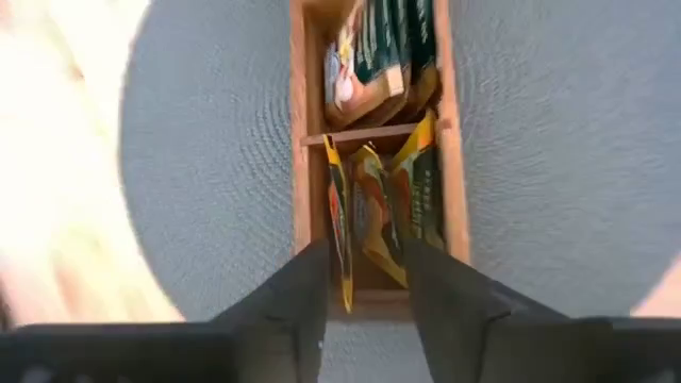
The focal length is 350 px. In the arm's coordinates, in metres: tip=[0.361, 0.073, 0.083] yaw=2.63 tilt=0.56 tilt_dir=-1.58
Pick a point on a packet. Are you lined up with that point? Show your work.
Packet: at (381, 245)
Going straight down, the gripper lands at: (390, 247)
Offset right in the picture ≈ -0.005 m
Offset up in the picture ≈ 0.001 m
Picture right, in the arm's axes = (cos(yaw), sin(yaw)) = (cos(2.63), sin(2.63)) = (-0.872, 0.490)
Picture up, in the arm's axes = (-sin(yaw), cos(yaw)) = (-0.490, -0.872)
Move = offset right * picture right + offset up * picture up = -0.005 * (-0.872, 0.490) + 0.001 * (-0.490, -0.872) = (0.004, -0.003) m
New position = tip + move = (0.361, 0.073) + (0.004, -0.003) = (0.365, 0.070) m
Distance to move = sqrt(0.004^2 + (-0.003)^2) = 0.005 m
Lined up (within 0.02 m)? 0.005 < 0.02, so yes
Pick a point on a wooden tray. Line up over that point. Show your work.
Wooden tray: at (381, 299)
Going straight down, the gripper lands at: (390, 247)
Offset right in the picture ≈ -0.003 m
Offset up in the picture ≈ -0.021 m
Picture right, in the arm's axes = (cos(yaw), sin(yaw)) = (cos(2.63), sin(2.63)) = (-0.872, 0.490)
Picture up, in the arm's axes = (-sin(yaw), cos(yaw)) = (-0.490, -0.872)
Move = offset right * picture right + offset up * picture up = -0.003 * (-0.872, 0.490) + (-0.021) * (-0.490, -0.872) = (0.013, 0.017) m
New position = tip + move = (0.361, 0.073) + (0.013, 0.017) = (0.374, 0.090) m
Distance to move = sqrt(0.013^2 + 0.017^2) = 0.021 m
Lined up before the move (within 0.02 m)? 0.021 >= 0.02, so no
